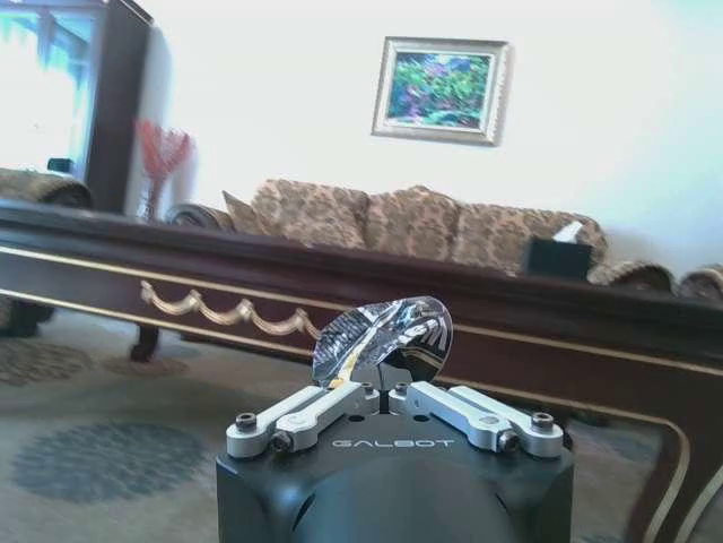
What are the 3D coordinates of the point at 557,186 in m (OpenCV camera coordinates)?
(1.220, -0.537, 2.672)

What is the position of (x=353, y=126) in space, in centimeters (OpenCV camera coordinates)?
(-2.2, -99.4, 296.1)

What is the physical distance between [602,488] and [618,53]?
2.545 m

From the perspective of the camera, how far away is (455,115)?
2.808 meters

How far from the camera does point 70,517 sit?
728 mm

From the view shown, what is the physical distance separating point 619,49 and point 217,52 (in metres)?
2.654

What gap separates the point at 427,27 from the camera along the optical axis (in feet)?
9.391

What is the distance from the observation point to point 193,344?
2093 mm

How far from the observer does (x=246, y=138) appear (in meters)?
3.129

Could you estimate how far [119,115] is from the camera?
313.9 cm

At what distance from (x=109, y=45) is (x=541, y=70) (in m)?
2.842

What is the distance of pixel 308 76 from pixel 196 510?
2.864 meters

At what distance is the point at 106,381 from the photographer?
4.619 feet

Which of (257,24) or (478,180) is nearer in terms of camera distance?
(478,180)

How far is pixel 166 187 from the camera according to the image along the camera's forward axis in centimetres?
322.0

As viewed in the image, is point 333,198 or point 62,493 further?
point 333,198

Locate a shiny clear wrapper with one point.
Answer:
(385, 337)
